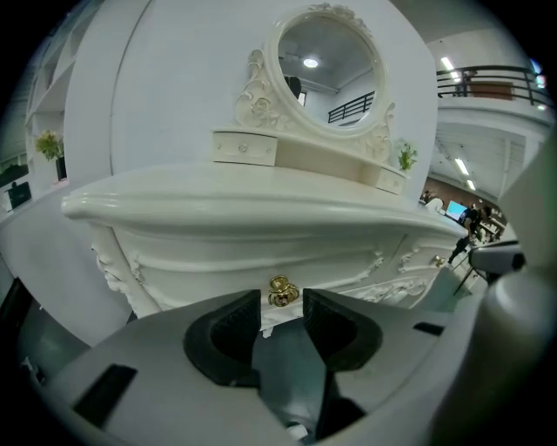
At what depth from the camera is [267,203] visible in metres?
0.081

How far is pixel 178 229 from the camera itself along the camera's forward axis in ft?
0.239

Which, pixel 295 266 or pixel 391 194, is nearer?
pixel 295 266

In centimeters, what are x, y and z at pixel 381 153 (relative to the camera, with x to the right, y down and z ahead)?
(45.5, -31.7, 46.0)

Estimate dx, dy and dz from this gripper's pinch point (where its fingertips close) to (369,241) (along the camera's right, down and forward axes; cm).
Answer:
(8.9, -3.4, 1.6)

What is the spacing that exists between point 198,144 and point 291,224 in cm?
51.8

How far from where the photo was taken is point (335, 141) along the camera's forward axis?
16.80 inches

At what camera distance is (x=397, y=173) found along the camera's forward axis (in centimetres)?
38.9

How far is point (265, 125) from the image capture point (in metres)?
0.377

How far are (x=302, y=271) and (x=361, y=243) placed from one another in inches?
2.73

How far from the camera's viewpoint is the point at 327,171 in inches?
17.61

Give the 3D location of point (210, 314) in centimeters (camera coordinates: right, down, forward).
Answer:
(-3.6, 4.7, 5.5)

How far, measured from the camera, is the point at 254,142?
0.303 metres

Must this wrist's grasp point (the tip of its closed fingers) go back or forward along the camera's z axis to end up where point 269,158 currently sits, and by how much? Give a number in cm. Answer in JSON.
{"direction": "forward", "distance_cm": 22.5}

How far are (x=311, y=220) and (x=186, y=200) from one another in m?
0.088

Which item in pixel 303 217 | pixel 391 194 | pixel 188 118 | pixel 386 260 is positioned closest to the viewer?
pixel 303 217

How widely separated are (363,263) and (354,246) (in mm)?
40

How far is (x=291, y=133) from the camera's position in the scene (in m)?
0.400

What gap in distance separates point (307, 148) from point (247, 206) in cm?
38.1

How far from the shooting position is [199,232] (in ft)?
0.293

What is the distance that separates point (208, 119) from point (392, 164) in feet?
2.658

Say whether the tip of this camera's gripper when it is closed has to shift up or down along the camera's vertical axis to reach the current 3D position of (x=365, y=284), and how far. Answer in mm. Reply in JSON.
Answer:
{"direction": "down", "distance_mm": 52}

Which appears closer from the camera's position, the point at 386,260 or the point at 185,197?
the point at 185,197

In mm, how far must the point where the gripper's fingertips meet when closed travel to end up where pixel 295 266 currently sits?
16

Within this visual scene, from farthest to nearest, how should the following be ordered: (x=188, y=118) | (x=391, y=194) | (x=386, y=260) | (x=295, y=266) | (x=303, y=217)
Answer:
(x=391, y=194) → (x=188, y=118) → (x=386, y=260) → (x=295, y=266) → (x=303, y=217)

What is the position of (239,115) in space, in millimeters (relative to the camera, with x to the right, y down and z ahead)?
(-133, -356, 345)

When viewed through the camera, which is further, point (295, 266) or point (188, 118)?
point (188, 118)
